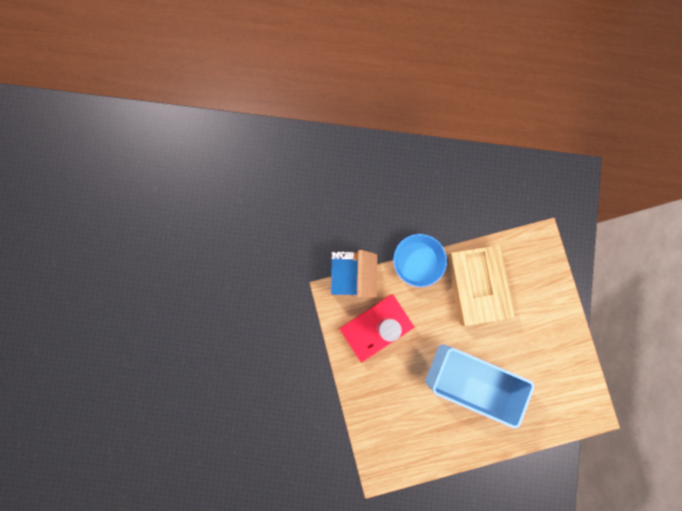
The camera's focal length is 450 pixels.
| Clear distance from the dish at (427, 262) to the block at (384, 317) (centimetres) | 2.9 centimetres |
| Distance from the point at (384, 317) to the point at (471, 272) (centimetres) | 16.7 centimetres |
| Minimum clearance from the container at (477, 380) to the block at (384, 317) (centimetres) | 5.5 centimetres |
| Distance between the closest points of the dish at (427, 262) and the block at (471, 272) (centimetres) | 0.9 centimetres |
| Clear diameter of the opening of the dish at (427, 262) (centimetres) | 8.6 centimetres |
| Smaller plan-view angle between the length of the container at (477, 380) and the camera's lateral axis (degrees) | 23 degrees |
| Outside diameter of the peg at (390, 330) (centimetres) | 3.4 centimetres |
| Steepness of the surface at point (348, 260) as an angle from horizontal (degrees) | 0 degrees |
